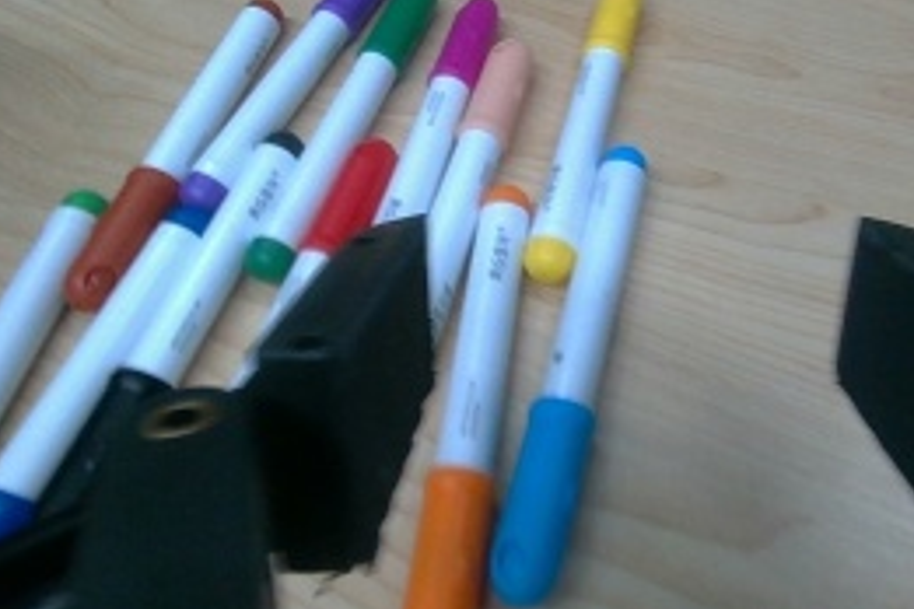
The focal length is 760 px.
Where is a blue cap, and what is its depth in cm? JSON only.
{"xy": [534, 526], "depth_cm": 17.3}
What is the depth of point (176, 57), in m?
0.290
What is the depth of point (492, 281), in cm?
21.2
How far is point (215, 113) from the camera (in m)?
0.257
